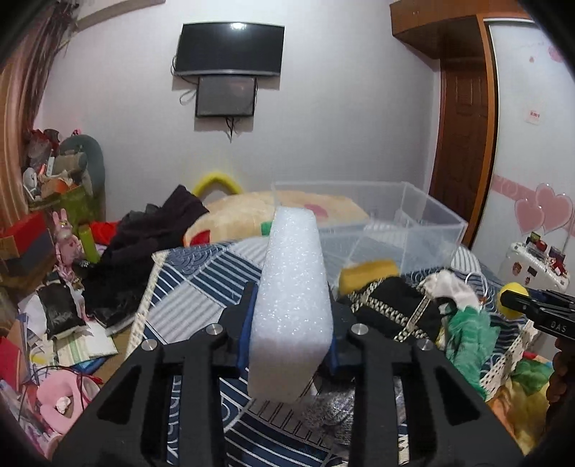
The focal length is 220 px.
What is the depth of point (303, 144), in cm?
156.1
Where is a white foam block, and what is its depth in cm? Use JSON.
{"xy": [292, 325], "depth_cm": 7.8}
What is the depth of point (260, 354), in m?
0.08
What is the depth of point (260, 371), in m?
0.08
